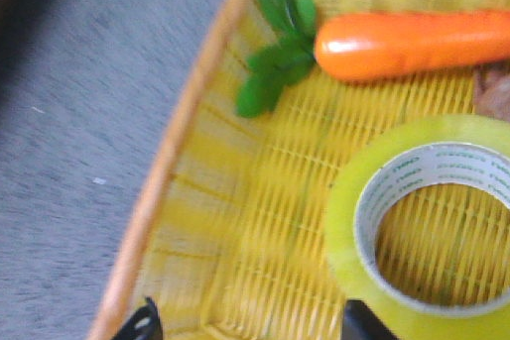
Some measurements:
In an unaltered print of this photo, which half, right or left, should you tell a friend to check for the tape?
right
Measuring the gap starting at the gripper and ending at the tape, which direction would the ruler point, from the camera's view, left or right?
right
